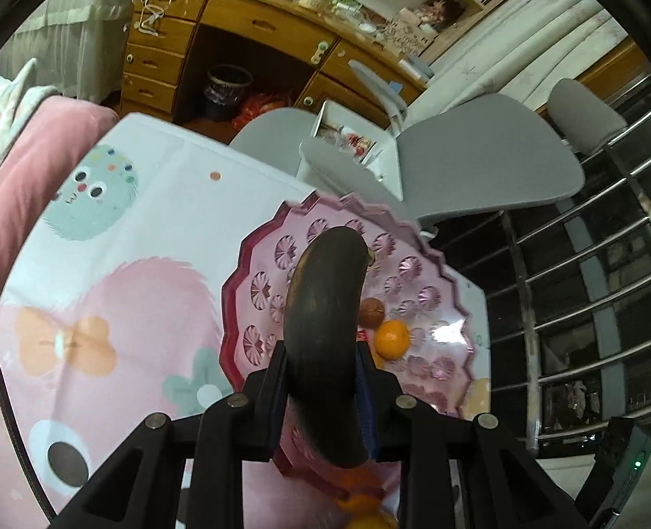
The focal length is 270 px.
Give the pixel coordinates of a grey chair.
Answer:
[474,166]

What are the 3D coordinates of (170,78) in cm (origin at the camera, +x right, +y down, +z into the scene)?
(-63.1, -78.9, 80.9)

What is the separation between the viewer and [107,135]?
0.222 meters

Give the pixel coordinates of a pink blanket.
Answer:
(16, 166)

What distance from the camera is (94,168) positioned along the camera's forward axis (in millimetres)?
202

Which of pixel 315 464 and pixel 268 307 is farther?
pixel 268 307

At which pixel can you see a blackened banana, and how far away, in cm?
(323,335), 9.9 cm

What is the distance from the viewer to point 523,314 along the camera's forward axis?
0.491 m

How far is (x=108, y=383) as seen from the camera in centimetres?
15.0

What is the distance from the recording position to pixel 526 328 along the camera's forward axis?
0.470m

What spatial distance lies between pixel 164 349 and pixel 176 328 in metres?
0.021

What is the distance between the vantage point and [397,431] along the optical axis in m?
0.065

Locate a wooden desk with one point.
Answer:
(229, 32)

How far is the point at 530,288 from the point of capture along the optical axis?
0.509 metres

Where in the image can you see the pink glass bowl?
[252,264]

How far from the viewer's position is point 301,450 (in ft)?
0.512

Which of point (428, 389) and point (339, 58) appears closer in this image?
point (428, 389)

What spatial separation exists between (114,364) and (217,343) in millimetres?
94

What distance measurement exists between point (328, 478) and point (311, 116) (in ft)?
2.904

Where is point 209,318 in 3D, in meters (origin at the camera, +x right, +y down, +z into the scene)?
(-0.100, 0.046, 0.219)

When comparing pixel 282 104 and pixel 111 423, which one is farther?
pixel 282 104

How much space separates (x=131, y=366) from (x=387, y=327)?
24.4 cm
